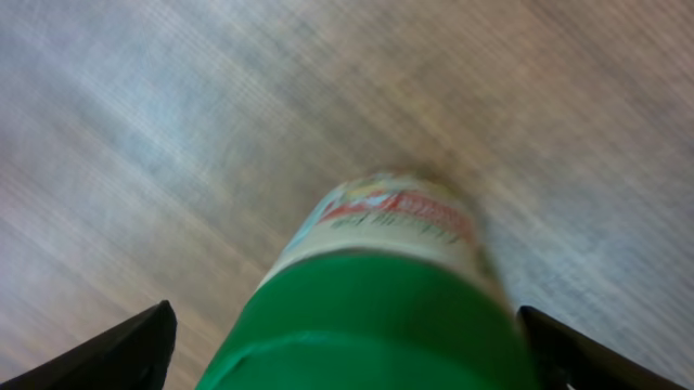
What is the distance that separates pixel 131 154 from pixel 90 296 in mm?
87

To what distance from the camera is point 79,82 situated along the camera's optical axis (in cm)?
13.9

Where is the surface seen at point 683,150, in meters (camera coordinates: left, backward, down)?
(-0.106, -0.109, -0.014)

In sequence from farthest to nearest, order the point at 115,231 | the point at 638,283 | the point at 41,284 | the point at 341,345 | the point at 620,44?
the point at 41,284
the point at 115,231
the point at 638,283
the point at 620,44
the point at 341,345

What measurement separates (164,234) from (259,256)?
0.149 ft

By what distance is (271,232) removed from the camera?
0.145 m

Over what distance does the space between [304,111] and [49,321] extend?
190 millimetres

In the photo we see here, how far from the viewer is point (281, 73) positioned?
12.3 centimetres

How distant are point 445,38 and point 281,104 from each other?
59mm

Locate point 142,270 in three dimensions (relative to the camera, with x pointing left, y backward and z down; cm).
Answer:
(9.6, -16.6, 3.6)

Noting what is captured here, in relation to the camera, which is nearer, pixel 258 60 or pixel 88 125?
pixel 258 60

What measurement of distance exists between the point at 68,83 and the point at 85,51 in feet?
0.054

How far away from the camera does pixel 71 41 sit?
0.438 feet

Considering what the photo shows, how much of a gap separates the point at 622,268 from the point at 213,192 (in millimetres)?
157

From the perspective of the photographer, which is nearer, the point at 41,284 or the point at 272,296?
the point at 272,296

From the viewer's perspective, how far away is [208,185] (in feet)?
0.471

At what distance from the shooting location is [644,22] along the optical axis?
10.0 centimetres

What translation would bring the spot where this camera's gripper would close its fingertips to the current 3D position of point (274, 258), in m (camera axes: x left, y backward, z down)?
(0.029, -0.055, -0.007)

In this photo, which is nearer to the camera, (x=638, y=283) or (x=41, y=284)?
(x=638, y=283)

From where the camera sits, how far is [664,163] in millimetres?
111

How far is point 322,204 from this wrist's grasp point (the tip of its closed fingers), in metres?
0.046

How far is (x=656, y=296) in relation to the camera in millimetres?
125

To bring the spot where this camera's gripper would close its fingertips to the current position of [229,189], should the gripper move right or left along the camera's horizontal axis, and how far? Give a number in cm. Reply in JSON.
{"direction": "left", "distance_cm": 4.6}

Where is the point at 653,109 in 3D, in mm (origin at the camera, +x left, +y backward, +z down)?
(-95, -106, -26)

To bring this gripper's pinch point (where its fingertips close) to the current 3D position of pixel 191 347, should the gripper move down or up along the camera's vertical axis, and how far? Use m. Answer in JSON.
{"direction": "down", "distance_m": 0.043}

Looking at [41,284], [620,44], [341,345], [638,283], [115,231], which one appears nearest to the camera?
[341,345]

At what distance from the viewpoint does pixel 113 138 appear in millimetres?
144
